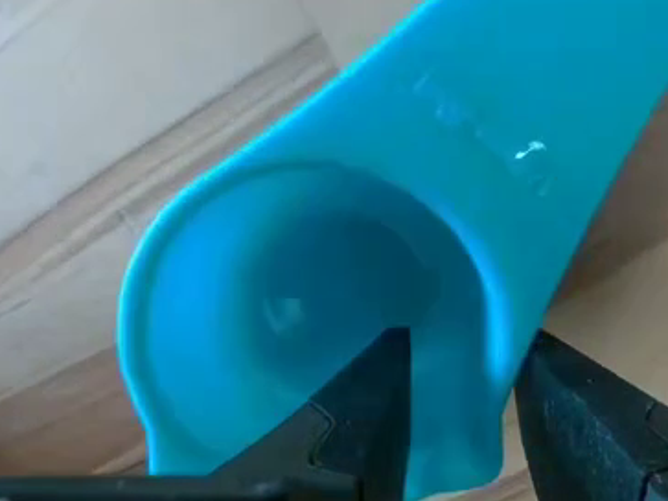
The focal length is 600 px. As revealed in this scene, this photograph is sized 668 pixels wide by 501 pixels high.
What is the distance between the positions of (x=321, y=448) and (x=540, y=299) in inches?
1.63

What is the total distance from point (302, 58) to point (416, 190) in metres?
0.04

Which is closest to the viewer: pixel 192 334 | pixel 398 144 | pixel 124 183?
pixel 398 144

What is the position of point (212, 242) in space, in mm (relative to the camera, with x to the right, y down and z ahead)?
(-20, -1, 104)

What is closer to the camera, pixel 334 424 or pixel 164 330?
pixel 334 424

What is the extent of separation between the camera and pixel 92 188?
0.430 feet

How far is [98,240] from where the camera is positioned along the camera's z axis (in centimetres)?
13.5

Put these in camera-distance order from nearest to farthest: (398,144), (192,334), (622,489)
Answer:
(622,489) < (398,144) < (192,334)

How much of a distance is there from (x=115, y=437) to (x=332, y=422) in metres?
0.10

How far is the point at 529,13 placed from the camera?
3.06 inches

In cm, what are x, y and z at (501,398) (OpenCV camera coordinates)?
(2.6, 2.3, 9.1)

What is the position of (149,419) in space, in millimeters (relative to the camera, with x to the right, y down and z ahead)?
(-29, 27, 101)

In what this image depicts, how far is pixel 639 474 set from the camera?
0.188 ft

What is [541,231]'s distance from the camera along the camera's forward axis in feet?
0.27

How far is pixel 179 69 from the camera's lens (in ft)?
0.39

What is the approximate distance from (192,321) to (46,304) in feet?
0.18

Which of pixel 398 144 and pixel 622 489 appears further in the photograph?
pixel 398 144

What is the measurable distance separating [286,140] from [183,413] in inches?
1.96

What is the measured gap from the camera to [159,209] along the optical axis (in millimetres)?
129

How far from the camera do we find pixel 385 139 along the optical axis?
0.275ft

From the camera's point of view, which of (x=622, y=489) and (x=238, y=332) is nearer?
(x=622, y=489)

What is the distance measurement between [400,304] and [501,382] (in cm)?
2.9

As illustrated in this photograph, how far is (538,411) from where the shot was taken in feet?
0.29
